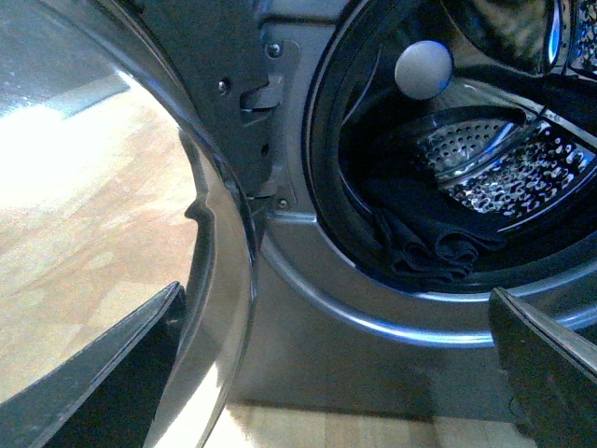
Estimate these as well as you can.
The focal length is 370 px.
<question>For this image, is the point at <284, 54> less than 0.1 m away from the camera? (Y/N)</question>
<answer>N.</answer>
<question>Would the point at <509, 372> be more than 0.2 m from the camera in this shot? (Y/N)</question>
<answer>N.</answer>
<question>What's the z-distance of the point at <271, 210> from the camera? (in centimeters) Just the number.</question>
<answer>39.0</answer>
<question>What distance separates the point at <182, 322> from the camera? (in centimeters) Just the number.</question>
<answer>9.8</answer>
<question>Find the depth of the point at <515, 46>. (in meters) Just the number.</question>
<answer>0.674</answer>
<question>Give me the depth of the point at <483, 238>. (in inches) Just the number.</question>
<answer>16.7</answer>
